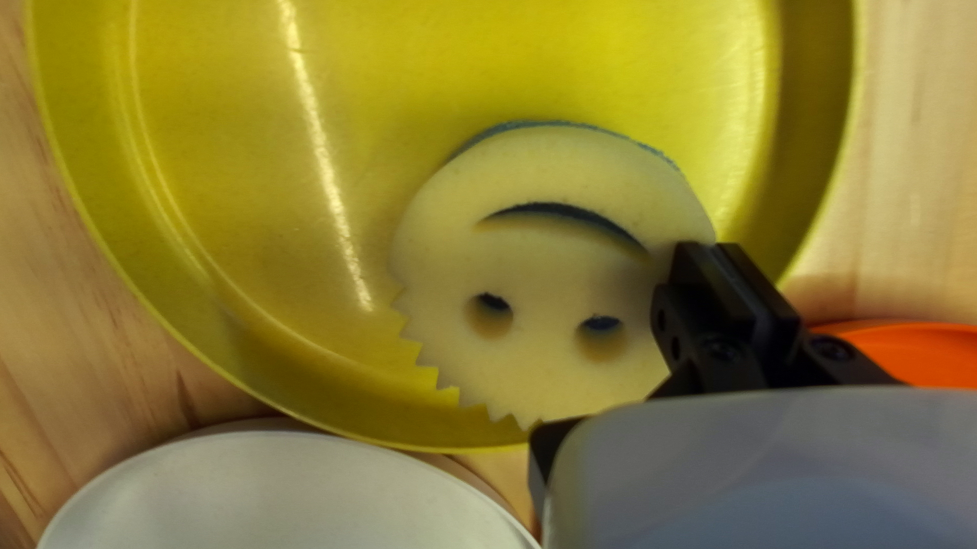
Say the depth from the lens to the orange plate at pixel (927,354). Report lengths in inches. 8.9 inches or so.
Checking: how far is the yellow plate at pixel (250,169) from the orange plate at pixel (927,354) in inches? 11.0 inches or so.
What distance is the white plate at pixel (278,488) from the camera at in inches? The white plate at pixel (278,488) sits about 9.9 inches away.
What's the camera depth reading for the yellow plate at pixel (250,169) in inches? The depth is 7.6 inches.
